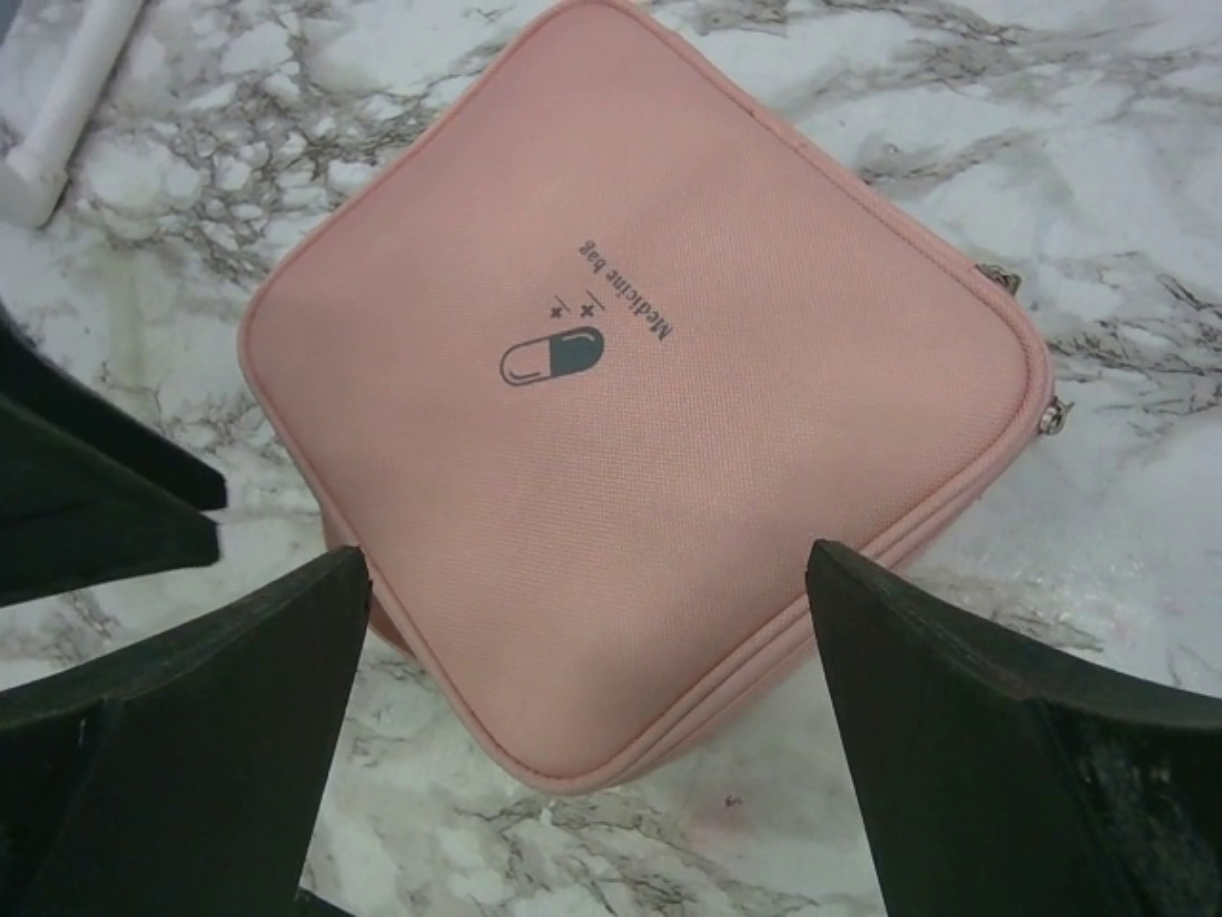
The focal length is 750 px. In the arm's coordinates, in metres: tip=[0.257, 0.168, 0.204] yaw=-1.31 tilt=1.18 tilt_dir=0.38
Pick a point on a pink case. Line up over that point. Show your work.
Pink case: at (617, 352)
Where the gripper would land: (680, 605)
Error right in the image ~ -0.019 m
Error up in the image ~ 0.086 m
Image right, in the arm's axes = (cos(yaw), sin(yaw)) = (cos(-1.31), sin(-1.31)) = (0.258, -0.966)
Image up, in the arm's axes = (-sin(yaw), cos(yaw)) = (0.966, 0.258)
Move = error right * image right + error up * image up = -0.019 * (0.258, -0.966) + 0.086 * (0.966, 0.258) = (0.078, 0.041) m
New position = tip + move = (0.257, 0.168) + (0.078, 0.041) = (0.335, 0.209) m
Length of the move = sqrt(0.078**2 + 0.041**2) = 0.088 m
Lined up before moving (within 0.02 m)? 0.088 >= 0.02, so no
